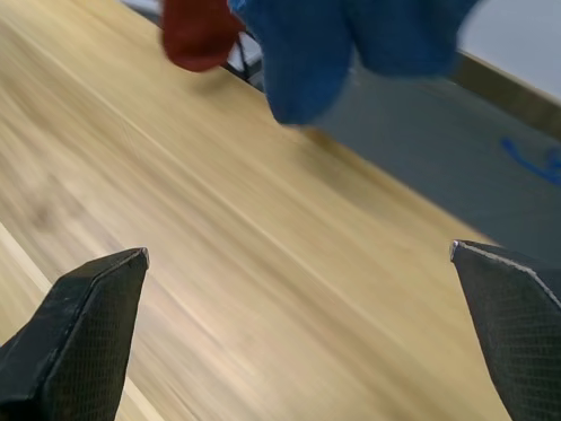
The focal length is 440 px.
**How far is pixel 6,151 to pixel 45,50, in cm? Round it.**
13

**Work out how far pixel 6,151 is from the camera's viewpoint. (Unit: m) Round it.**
0.37

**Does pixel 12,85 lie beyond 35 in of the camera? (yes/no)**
no

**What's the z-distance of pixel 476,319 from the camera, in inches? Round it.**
4

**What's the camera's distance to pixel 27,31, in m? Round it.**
0.45

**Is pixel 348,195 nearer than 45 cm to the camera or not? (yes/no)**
yes

